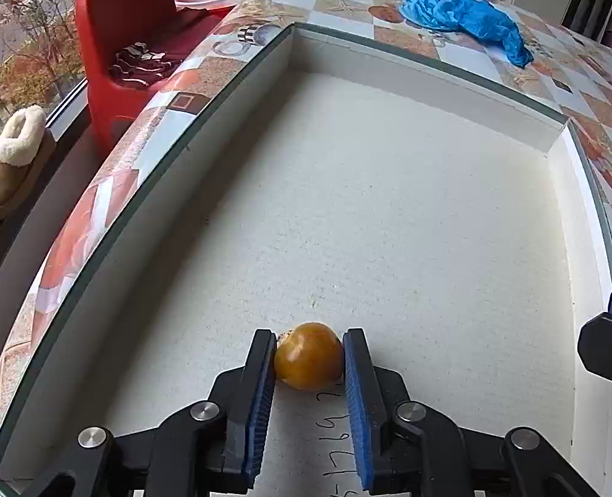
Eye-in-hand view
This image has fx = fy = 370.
<question>Say the depth of the orange fruit near 308,356.</question>
<answer>Around 109 mm.</answer>
<question>Find the depth of the point at 181,259.</question>
<answer>I'd say 149 mm.</answer>
<question>Which is at less depth: the white tray near 428,207 or the point at 210,421?</question>
<answer>Looks like the point at 210,421.</answer>
<question>dist the white tray near 428,207 to the point at 199,471?</question>
<answer>approx 158 mm</answer>
<question>Say the depth of the point at 393,73.</question>
<answer>About 228 mm.</answer>
<question>Does the point at 296,408 lie beyond 200 mm of the camera?</question>
<answer>No</answer>
<question>How far away does the point at 199,471 sit from the point where this was shot?</question>
<answer>63 mm.</answer>
